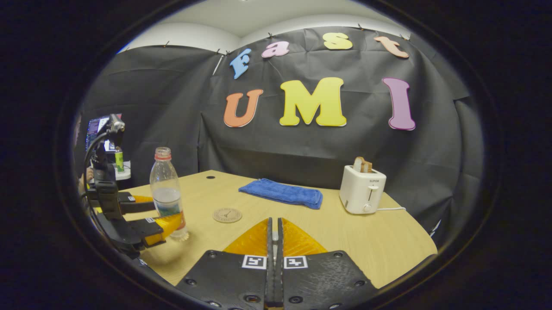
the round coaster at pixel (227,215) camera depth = 37 cm.
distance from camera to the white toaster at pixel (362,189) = 36 cm.
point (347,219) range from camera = 36 cm.
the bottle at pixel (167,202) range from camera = 16 cm.
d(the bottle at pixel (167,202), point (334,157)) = 64 cm.
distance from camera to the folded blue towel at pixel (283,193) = 56 cm.
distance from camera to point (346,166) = 53 cm.
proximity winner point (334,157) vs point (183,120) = Point (334,157).
